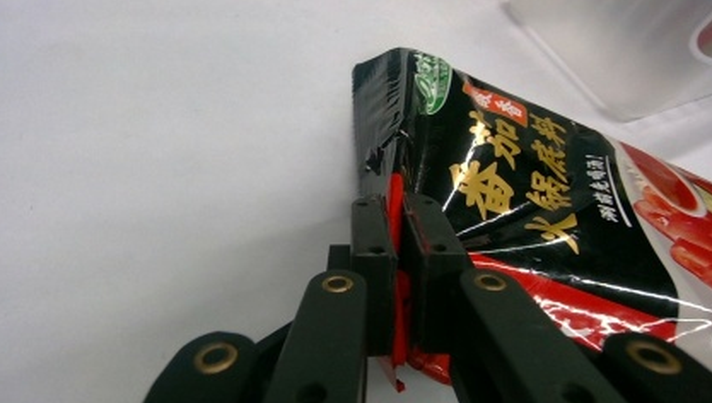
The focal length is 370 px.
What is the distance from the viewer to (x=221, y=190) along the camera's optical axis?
0.138 m

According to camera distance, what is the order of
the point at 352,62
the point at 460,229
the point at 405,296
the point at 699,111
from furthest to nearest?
the point at 699,111 → the point at 352,62 → the point at 460,229 → the point at 405,296

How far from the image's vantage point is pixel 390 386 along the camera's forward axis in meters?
0.104

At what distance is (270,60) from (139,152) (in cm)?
7.7

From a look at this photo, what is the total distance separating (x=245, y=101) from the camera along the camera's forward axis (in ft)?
0.535

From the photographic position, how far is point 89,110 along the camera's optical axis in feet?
0.465

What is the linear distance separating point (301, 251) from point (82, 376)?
71 millimetres

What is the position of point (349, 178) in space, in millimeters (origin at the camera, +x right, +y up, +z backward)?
(-3, 10, -156)

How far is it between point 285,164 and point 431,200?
0.072 metres

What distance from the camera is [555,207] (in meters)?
0.125

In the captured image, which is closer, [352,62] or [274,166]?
[274,166]

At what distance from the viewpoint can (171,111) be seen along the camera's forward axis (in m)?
0.151

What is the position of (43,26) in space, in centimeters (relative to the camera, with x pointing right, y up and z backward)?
(-13.3, 7.5, -15.7)

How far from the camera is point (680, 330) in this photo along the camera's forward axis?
9.7cm

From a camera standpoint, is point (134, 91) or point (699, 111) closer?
point (134, 91)

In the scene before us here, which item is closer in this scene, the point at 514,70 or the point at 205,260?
the point at 205,260

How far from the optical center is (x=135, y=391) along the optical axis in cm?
10.0

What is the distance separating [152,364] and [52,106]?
105 millimetres

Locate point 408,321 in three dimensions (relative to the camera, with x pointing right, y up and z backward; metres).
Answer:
(0.012, -0.028, -0.087)

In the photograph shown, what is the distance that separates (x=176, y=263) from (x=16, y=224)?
0.162 ft

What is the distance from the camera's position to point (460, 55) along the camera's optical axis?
0.735 ft

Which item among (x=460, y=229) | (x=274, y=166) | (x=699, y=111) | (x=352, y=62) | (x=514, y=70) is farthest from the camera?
(x=699, y=111)

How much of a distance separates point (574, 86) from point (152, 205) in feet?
0.820
